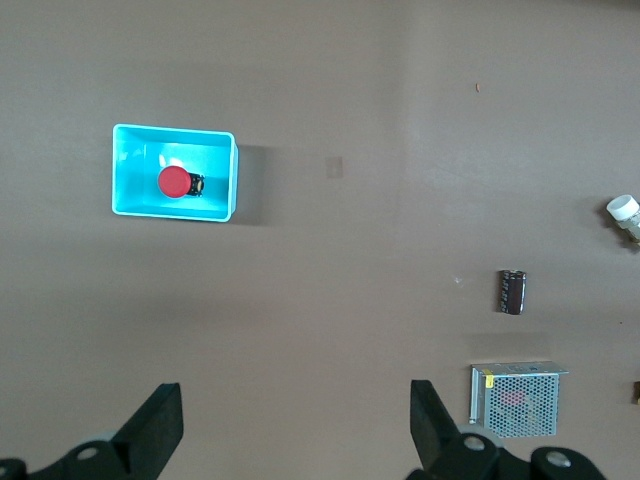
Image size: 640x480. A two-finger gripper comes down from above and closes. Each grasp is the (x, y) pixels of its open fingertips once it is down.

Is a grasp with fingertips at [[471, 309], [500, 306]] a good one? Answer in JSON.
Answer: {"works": false, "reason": "finger_hits_object"}

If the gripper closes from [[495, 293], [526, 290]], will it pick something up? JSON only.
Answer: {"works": true}

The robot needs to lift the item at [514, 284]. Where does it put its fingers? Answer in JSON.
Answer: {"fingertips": [[505, 319], [517, 262]]}

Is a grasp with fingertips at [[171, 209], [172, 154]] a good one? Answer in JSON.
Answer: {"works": true}

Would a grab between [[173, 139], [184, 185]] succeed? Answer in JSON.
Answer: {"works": false, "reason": "finger_hits_object"}

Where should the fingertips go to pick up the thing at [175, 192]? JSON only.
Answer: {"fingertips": [[179, 205], [183, 159]]}

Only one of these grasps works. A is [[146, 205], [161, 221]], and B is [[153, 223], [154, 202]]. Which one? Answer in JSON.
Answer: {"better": "B", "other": "off_balance"}

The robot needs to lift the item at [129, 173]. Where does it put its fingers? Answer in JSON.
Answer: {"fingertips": [[182, 124], [182, 146]]}

